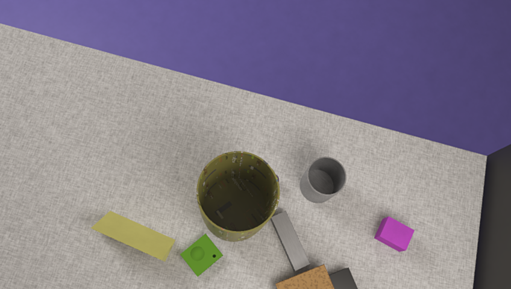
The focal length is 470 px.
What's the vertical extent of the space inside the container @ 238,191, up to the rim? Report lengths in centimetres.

17.3 centimetres

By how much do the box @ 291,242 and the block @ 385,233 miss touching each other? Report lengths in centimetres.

14.4 centimetres

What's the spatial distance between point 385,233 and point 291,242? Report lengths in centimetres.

18.3 centimetres

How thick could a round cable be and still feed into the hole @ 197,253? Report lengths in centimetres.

2.7 centimetres

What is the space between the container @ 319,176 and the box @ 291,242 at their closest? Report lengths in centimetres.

5.0 centimetres

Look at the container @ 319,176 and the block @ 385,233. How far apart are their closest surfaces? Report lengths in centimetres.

11.1 centimetres

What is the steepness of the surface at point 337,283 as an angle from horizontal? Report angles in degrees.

0°

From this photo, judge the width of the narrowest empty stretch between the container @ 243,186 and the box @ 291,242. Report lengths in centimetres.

0.8 centimetres

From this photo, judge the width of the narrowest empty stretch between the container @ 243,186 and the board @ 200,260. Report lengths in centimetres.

0.9 centimetres

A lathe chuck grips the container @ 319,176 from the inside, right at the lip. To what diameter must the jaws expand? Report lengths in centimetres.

7.1 centimetres

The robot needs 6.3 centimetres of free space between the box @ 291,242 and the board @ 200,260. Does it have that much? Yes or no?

yes

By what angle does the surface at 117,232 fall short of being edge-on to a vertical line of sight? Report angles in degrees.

36°

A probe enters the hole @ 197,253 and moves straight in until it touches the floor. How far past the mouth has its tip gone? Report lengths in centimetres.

0.3 centimetres

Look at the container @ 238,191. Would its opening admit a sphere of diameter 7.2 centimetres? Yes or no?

yes

